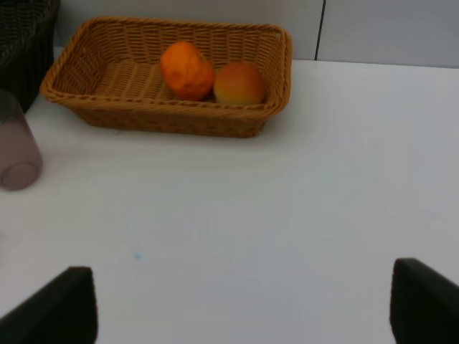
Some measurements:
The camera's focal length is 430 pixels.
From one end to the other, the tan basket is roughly 11.6 inches.
